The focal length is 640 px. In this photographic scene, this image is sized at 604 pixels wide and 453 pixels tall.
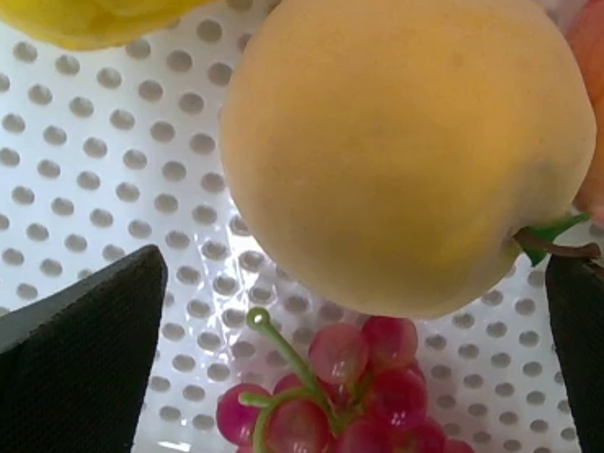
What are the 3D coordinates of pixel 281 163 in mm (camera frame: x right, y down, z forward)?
(-4, -13, 130)

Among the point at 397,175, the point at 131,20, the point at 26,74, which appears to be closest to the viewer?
the point at 397,175

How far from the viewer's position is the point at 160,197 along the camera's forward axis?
19.9cm

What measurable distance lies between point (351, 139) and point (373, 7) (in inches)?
1.04

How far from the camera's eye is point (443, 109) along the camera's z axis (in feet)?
0.385

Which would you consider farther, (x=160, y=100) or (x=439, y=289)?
(x=160, y=100)

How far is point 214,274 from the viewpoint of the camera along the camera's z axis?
8.16 inches

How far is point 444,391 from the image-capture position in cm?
21.8

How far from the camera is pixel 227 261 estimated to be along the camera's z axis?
0.206 meters

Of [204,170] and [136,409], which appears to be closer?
[136,409]

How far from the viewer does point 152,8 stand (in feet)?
0.458

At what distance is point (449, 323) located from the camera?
0.687 feet

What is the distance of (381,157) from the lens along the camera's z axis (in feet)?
0.393

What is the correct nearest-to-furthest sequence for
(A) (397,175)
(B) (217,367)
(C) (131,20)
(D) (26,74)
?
(A) (397,175) < (C) (131,20) < (D) (26,74) < (B) (217,367)

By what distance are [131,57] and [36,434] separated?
0.118 metres

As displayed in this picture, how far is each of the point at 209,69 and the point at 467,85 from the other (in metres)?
0.091

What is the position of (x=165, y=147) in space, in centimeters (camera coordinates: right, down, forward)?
(-4.0, -2.4, 19.4)

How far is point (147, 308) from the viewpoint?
14.6cm

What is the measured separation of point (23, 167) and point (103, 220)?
0.092 feet

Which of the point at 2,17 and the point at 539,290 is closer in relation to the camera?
the point at 2,17

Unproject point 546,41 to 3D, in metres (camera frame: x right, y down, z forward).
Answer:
(0.049, -0.038, 0.125)

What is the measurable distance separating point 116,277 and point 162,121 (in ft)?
0.229

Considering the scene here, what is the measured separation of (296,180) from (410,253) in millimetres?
27
